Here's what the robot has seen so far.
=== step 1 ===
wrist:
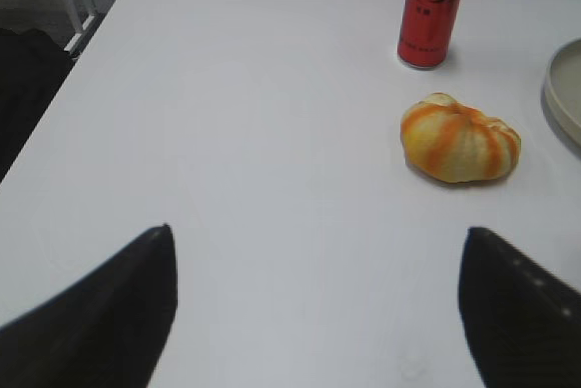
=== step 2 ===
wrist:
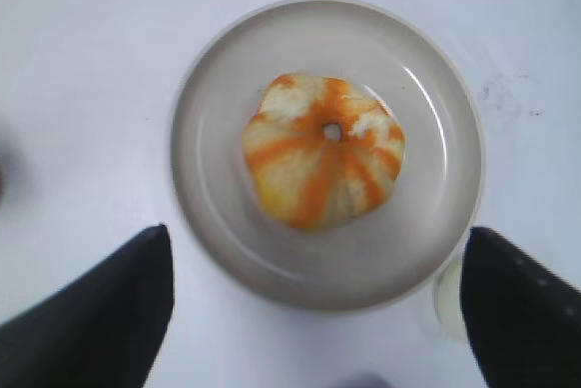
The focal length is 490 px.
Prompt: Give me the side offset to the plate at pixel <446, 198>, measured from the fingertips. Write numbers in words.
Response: Right ninety-three millimetres

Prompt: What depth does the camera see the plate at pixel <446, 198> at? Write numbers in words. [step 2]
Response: Three hundred forty-four millimetres

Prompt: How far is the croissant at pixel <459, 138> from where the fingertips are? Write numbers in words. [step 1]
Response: Three hundred five millimetres

